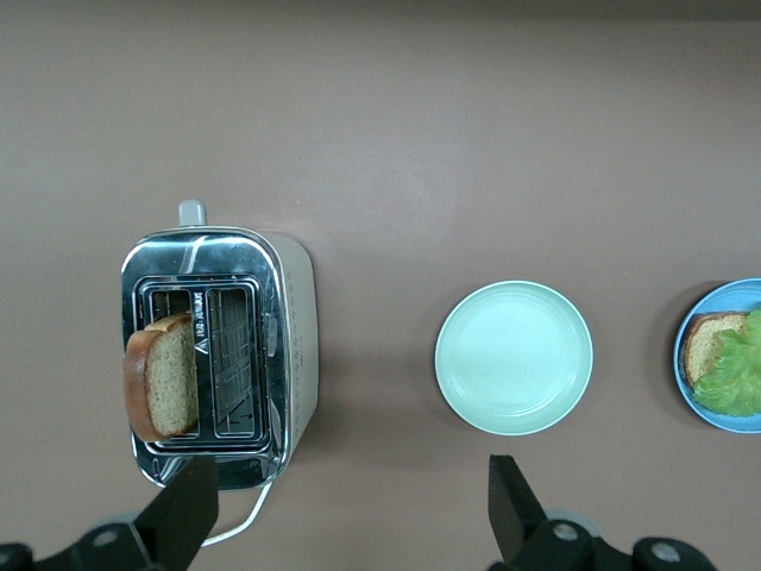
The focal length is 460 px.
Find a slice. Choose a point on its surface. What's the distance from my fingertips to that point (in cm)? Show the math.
Where the fingertips would meet: pixel (355, 465), depth ≈ 16.4 cm
Slice: pixel (159, 362), depth ≈ 39.1 cm
Ahead = object depth - fingertip depth = 39.1 - 16.4 = 22.7 cm
Right of the fingertips ≈ -18.1 cm
Down from the fingertips ≈ -0.1 cm
Distance = sqrt(ahead^2 + right^2 + down^2) = sqrt(22.7^2 + (-18.1)^2 + (-0.1)^2) = 29.0 cm
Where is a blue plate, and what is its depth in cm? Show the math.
Location: (514, 347)
Edges: (435, 358), (591, 358)
Size in the image = 591 - 435 = 156 px
Actual size ≈ 19.6 cm
Depth = focal length * actual size / size in the image = 460 * 19.6 / 156 = 57.8 cm
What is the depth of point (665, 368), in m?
0.59
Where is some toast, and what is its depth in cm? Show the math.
Location: (702, 344)
Edges: (685, 372), (726, 312)
Size in the image = sqrt((726 - 685)^2 + (372 - 312)^2) = 73 px
Actual size ≈ 9.1 cm
Depth = focal length * actual size / size in the image = 460 * 9.1 / 73 = 57.3 cm
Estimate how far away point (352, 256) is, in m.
0.59
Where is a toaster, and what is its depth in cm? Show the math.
Location: (244, 282)
Edges: (217, 227), (224, 490)
Size in the image = sqrt((224 - 217)^2 + (490 - 227)^2) = 263 px
Actual size ≈ 24.4 cm
Depth = focal length * actual size / size in the image = 460 * 24.4 / 263 = 42.7 cm
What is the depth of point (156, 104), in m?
0.58
